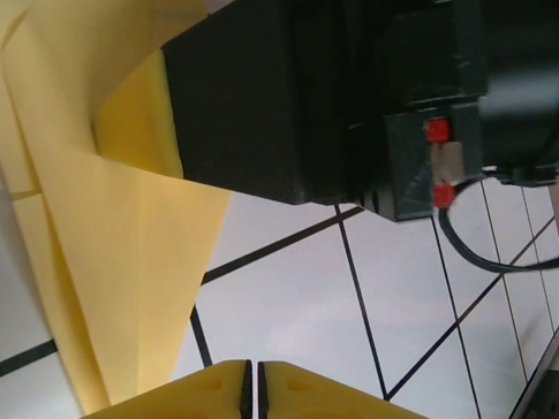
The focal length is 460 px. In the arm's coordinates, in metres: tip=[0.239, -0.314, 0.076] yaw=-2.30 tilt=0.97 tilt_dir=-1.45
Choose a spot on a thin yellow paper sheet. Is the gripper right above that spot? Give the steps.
Thin yellow paper sheet: pixel (112, 226)
Going straight down, the gripper lands at: (105, 358)
Gap right in the picture ≈ 0.000 m
Gap up in the picture ≈ 0.042 m
Picture right, in the arm's axes = (cos(yaw), sin(yaw)) = (cos(-2.30), sin(-2.30)) = (-0.666, -0.746)
Picture up, in the arm's axes = (-sin(yaw), cos(yaw)) = (0.746, -0.666)
Move = gap right × picture right + gap up × picture up = 0.000 × (-0.666, -0.746) + 0.042 × (0.746, -0.666) = (0.031, -0.028) m
New position = tip + move = (0.239, -0.314) + (0.031, -0.028) = (0.270, -0.342) m
Distance to move = √(0.031² + (-0.028)²) = 0.042 m
Lined up (within 0.02 m)? 0.042 ≥ 0.02, so no
